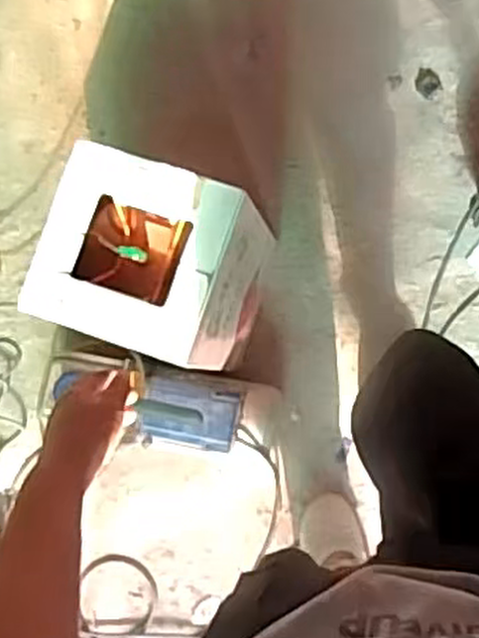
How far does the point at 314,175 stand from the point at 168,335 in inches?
22.38

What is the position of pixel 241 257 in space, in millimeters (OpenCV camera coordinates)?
(4, -92, 1150)

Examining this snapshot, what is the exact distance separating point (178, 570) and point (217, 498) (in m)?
0.14

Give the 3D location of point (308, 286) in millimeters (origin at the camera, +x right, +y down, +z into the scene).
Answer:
(127, -60, 1421)

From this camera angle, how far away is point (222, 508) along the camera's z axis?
55.37 inches

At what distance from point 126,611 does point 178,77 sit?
988mm

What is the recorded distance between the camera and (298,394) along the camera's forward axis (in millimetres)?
1409

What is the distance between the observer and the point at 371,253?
1.43 metres

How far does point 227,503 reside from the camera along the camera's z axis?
55.38 inches

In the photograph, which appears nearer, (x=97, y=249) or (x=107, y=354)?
(x=97, y=249)

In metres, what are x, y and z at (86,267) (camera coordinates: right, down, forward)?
(-0.208, -0.071, 1.087)

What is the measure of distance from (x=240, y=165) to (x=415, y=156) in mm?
327

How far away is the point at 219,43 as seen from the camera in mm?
1513

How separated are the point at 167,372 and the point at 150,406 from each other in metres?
0.11

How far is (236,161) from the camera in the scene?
1.47m

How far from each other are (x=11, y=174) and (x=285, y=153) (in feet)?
1.75

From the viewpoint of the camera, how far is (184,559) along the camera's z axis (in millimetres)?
1411

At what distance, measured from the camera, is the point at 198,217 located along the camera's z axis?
41.11 inches

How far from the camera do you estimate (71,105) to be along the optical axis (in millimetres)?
1538
